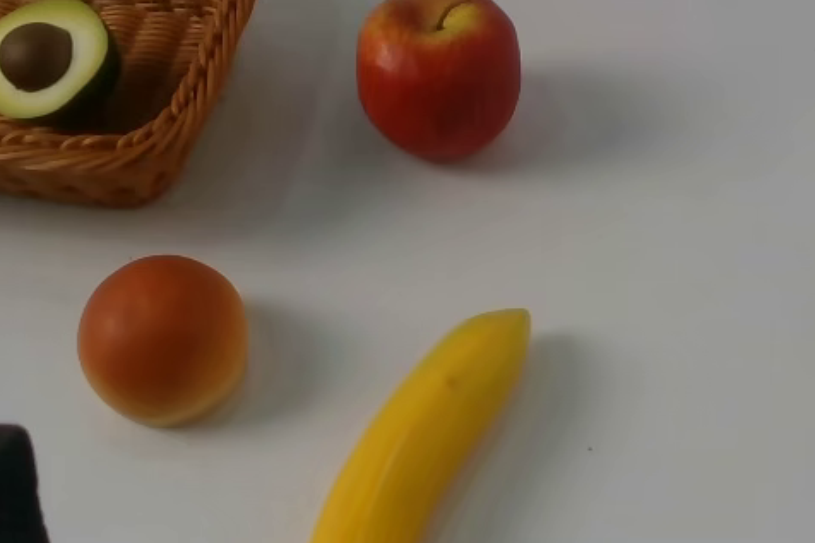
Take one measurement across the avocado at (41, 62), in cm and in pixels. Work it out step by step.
Actual size ≈ 6.3 cm
Edges: (10, 15), (79, 119)
Size in pixels = √((79 − 10)² + (119 − 15)²) = 125 px
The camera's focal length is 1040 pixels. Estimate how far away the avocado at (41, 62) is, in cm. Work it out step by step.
Distance = focal length × actual size ÷ size in pixels = 1040 × 6.3 ÷ 125 = 52.4 cm
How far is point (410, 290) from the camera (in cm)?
46.7
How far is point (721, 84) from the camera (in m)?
0.546
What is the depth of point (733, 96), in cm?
53.9
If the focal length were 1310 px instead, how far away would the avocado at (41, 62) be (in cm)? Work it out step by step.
Distance = focal length × actual size ÷ size in pixels = 1310 × 6.3 ÷ 125 = 66.0 cm
